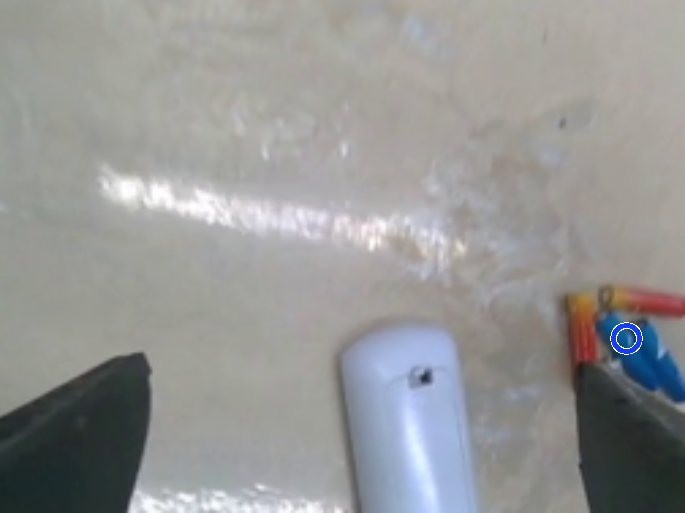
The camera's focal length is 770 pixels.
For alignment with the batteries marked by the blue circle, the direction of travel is right.
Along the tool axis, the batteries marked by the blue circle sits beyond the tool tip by 4.4 inches.
